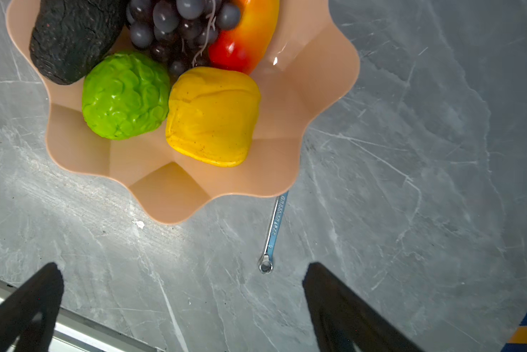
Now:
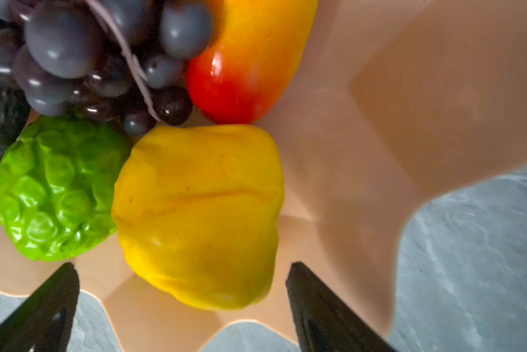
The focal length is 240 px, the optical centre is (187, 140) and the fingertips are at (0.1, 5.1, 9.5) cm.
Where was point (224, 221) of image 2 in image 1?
[235, 105]
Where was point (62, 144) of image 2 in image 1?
[145, 62]
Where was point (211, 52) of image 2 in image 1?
[231, 33]
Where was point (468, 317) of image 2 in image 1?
[331, 221]
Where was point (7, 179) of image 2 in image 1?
[114, 71]
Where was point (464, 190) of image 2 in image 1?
[329, 143]
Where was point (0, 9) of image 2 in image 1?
out of view
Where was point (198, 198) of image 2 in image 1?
[225, 91]
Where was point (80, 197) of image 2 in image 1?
[155, 90]
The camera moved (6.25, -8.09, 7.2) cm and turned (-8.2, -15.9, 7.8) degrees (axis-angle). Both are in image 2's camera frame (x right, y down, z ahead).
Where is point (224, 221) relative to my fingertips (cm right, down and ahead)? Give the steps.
Match in image 1: (235, 105)
Lens distortion: small
With the camera's turn undone = (235, 105) rotated by (8.2, 15.9, -7.8) degrees = (305, 51)
Disparity in y = 51 - 221 = -170 px
Pixels from centre = 51 - 140 = -89 px
Depth = (focal length · move down - pixels from centre · move ahead) / disparity = (240 · (-8.09) - (-89) · 7.2) / (-170) = (-1941.6 - (-640.8)) / (-170) = -1300.8 / (-170) = 7.7 cm
Right of the camera ≈ 1.2 cm
Down from the camera ≈ 2.4 cm
From the fingertips = (right, down, depth) - fingertips = (1.2, 2.4, 7.7) - (0.1, 5.1, 9.5) = (1.1, -2.7, -1.8) cm
Is that point where the fingertips would close? no
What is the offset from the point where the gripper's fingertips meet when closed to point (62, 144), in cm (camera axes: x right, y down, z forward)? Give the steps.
Match in image 1: (145, 62)
Lens distortion: small
With the camera's turn undone = (145, 62) rotated by (8.2, 15.9, -7.8) degrees = (198, 26)
Disparity in x = 198 - 62 = 136 px
Pixels from centre = 198 - 187 = 11 px
Depth = (focal length · move right - pixels from centre · move ahead) / disparity = (240 · 6.25 - 11 · 7.2) / 136 = (1500 - 79.2) / 136 = 1420.8 / 136 = 10.4 cm
Right of the camera = (x - centre x) · depth / focal length = (62 - 187) · 10.4 / 240 = -5.4 cm
Down from the camera = (y - centre y) · depth / focal length = (144 - 140) · 10.4 / 240 = 0.2 cm
From the fingertips = (right, down, depth) - fingertips = (-5.4, 0.2, 10.4) - (0.1, 5.1, 9.5) = (-5.5, -4.9, 0.9) cm
Is that point where the fingertips would close? no
